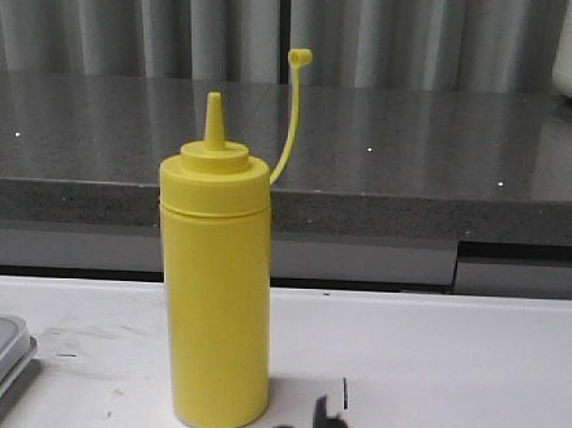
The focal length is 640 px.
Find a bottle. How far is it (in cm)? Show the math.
Pixel: (214, 185)
Opposite edges: (162, 228), (270, 241)
Size in pixels = √((270 − 162)² + (241 − 228)²) = 109 px
True size ≈ 6.1 cm
Distance = focal length × true size / size in pixels = 640 × 6.1 / 109 = 35.8 cm
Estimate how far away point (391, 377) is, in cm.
46.9
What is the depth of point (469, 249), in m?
0.588
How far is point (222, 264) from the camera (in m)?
0.351
